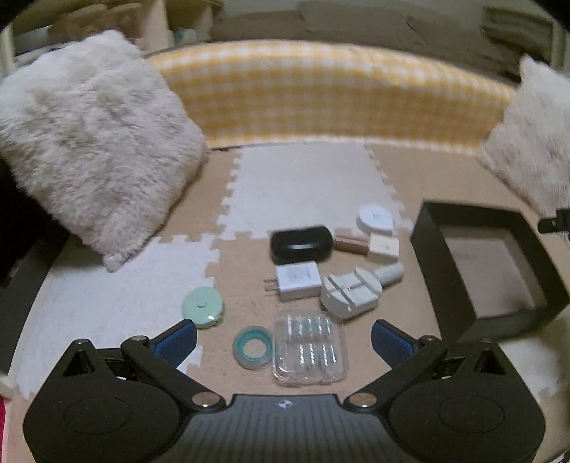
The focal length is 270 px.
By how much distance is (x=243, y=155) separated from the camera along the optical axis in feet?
1.744

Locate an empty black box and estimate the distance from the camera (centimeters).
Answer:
(477, 270), 30.3 centimeters

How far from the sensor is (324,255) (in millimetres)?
326

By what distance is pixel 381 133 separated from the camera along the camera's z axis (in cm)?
53.2

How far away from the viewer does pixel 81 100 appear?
0.730 feet

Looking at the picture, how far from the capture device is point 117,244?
1.062ft

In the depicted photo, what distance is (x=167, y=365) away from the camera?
75 millimetres

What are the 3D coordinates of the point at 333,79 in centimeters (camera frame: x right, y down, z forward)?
(9.4, -34.4, 41.8)

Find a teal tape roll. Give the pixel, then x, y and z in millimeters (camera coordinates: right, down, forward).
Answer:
(251,346), at (-33, 89, 261)

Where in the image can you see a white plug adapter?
[297, 279]

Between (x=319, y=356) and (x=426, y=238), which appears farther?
(x=426, y=238)

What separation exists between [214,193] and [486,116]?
65.7 cm

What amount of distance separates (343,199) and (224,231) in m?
0.195

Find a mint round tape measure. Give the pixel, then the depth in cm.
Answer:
(202, 307), 28.1 cm

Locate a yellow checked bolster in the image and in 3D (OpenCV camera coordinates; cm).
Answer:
(321,93), at (7.4, -33.0, 44.9)

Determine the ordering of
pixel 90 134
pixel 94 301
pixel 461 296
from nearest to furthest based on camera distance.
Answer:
pixel 461 296
pixel 90 134
pixel 94 301

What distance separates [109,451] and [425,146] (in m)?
0.708

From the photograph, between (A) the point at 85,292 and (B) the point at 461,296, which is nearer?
(B) the point at 461,296

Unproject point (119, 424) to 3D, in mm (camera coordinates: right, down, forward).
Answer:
(-38, 38, 43)

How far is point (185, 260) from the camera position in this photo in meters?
0.344

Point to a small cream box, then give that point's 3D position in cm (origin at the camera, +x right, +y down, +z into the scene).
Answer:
[384, 248], at (12.5, -1.5, 31.6)

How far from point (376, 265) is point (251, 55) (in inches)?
17.07

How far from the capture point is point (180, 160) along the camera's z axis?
0.391m
